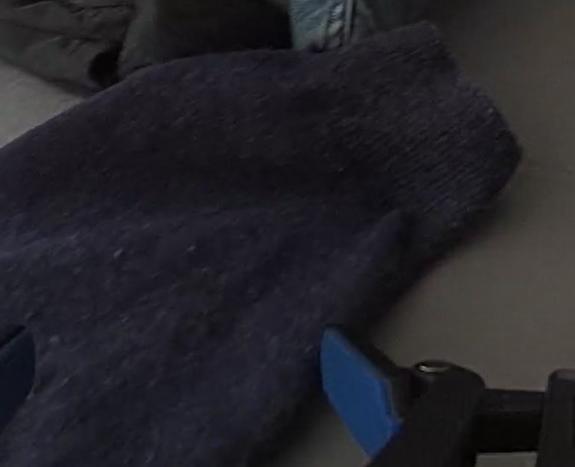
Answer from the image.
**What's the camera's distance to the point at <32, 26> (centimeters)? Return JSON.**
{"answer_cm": 28.8}

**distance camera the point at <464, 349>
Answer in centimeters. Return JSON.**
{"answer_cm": 16.9}

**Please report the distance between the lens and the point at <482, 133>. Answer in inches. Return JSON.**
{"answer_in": 7.5}

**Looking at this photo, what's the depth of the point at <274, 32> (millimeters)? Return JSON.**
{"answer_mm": 241}

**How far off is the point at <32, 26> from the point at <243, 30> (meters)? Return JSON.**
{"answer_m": 0.125}

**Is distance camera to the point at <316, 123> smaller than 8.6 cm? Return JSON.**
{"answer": false}

